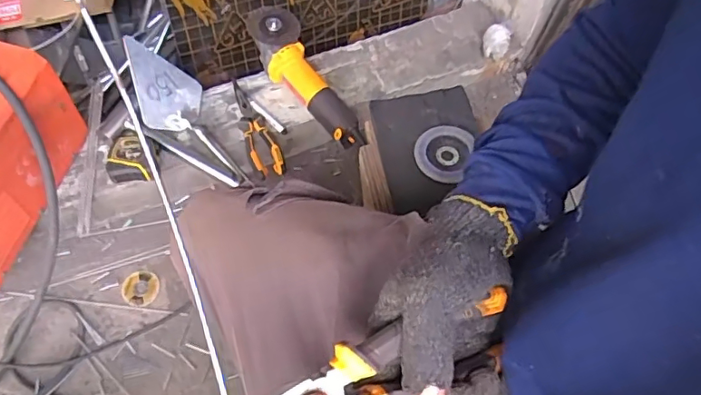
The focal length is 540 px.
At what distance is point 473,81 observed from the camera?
43.75 inches

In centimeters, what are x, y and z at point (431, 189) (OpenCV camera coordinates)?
(10.2, -1.1, 69.5)

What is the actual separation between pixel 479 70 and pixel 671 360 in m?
0.938

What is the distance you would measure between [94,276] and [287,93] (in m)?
0.472

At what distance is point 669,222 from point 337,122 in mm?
806

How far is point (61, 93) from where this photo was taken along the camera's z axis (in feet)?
2.585

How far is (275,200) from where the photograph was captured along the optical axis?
59.1 centimetres

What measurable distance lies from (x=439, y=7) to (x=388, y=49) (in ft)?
0.852

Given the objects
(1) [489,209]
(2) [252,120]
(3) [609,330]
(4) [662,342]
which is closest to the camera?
(4) [662,342]

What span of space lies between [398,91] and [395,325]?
762 millimetres

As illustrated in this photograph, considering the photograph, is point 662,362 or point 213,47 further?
point 213,47

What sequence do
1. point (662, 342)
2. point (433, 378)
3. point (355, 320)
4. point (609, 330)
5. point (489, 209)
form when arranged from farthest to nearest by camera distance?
point (355, 320), point (489, 209), point (433, 378), point (609, 330), point (662, 342)

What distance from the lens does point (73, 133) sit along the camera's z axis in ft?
2.788

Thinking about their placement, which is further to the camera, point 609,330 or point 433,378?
point 433,378

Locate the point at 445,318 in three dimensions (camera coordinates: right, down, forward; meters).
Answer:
(0.055, 0.070, 0.319)

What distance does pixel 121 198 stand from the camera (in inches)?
35.62

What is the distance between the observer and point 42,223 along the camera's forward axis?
858 millimetres

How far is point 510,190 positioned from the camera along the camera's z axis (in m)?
0.382

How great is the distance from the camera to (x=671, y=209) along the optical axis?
0.732 ft

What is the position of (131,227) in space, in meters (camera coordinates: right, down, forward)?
(-0.397, 0.054, 0.944)

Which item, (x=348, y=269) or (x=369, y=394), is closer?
(x=369, y=394)

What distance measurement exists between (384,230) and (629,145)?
29.3 cm

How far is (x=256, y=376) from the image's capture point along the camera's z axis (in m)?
0.518
